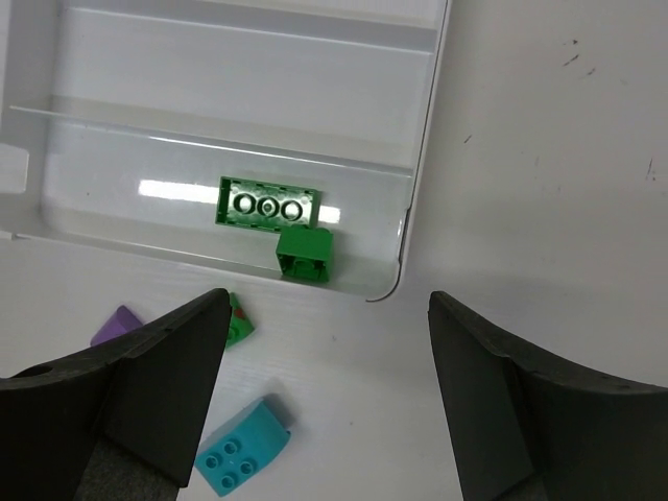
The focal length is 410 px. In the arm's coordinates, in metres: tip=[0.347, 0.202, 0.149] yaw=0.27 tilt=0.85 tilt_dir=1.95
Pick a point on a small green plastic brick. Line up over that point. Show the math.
Small green plastic brick: at (305, 251)
Spot straight below the gripper: (358, 270)
Error right in the picture ~ -0.028 m
Error up in the picture ~ 0.014 m
Picture right, in the arm's axes = (cos(yaw), sin(yaw)) = (cos(0.27), sin(0.27)) = (0.964, 0.267)
Picture up, in the arm's axes = (-sin(yaw), cos(yaw)) = (-0.267, 0.964)
Move = error right * picture right + error up * picture up = -0.028 * (0.964, 0.267) + 0.014 * (-0.267, 0.964) = (-0.031, 0.006) m
Target = tip + move = (0.347, 0.202) + (-0.031, 0.006) = (0.316, 0.208) m
Distance to move = sqrt((-0.031)**2 + 0.006**2) = 0.032 m
Lined up before the move (within 0.02 m)? 0.032 >= 0.02, so no
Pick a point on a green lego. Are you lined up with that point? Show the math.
Green lego: at (248, 204)
Spot straight below the gripper: (358, 270)
Error right in the picture ~ -0.072 m
Error up in the picture ~ 0.044 m
Picture right, in the arm's axes = (cos(yaw), sin(yaw)) = (cos(0.27), sin(0.27)) = (0.964, 0.267)
Picture up, in the arm's axes = (-sin(yaw), cos(yaw)) = (-0.267, 0.964)
Move = error right * picture right + error up * picture up = -0.072 * (0.964, 0.267) + 0.044 * (-0.267, 0.964) = (-0.081, 0.023) m
Target = tip + move = (0.347, 0.202) + (-0.081, 0.023) = (0.266, 0.225) m
Distance to move = sqrt((-0.081)**2 + 0.023**2) = 0.084 m
Lined up (within 0.02 m)? 0.084 >= 0.02, so no
